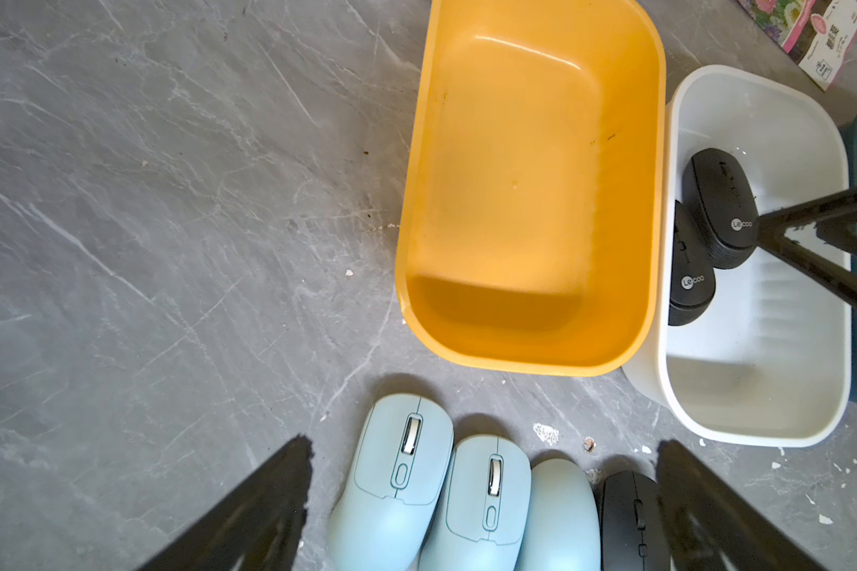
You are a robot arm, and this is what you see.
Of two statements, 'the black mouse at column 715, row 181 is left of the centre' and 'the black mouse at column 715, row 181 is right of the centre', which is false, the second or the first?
the first
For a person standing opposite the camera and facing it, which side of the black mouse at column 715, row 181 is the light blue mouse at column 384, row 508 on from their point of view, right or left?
right
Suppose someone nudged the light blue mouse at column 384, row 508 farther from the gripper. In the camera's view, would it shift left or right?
left
